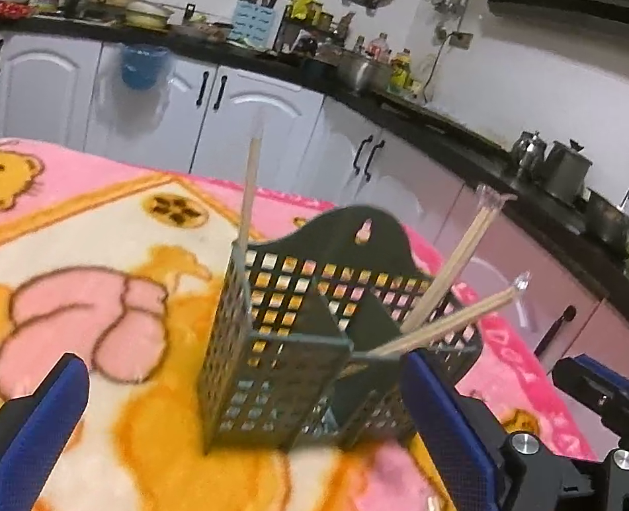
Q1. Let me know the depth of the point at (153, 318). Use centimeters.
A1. 32.8 cm

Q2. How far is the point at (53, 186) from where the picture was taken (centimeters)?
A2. 44.2 cm

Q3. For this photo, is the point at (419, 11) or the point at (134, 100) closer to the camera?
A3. The point at (134, 100)

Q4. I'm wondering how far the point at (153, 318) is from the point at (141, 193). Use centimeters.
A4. 25.4 cm

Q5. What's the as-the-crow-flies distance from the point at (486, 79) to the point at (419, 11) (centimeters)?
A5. 68.5 cm

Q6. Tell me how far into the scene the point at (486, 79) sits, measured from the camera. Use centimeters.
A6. 143.4 cm

